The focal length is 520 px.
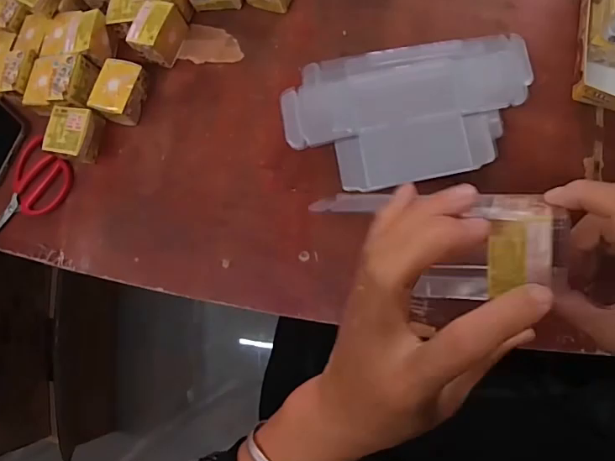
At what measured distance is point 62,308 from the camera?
0.854m

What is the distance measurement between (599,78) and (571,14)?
0.080m

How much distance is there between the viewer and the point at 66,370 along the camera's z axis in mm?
879

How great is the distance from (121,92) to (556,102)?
402 mm

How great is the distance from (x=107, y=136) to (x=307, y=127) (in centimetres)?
21.3

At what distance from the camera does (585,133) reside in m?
0.412

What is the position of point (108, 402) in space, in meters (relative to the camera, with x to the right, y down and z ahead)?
(-0.474, 0.382, 1.077)

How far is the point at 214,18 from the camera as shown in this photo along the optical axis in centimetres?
48.5

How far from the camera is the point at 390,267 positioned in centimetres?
21.5

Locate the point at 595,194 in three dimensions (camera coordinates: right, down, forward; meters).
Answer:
(0.146, -0.018, 0.234)

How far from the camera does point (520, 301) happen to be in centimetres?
20.0

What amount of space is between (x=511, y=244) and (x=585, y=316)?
6.4 cm

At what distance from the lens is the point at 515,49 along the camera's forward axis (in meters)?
0.411

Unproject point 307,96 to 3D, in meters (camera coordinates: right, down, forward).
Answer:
(-0.002, -0.111, 0.421)

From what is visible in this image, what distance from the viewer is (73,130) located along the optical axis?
0.451 metres

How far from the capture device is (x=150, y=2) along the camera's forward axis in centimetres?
44.4
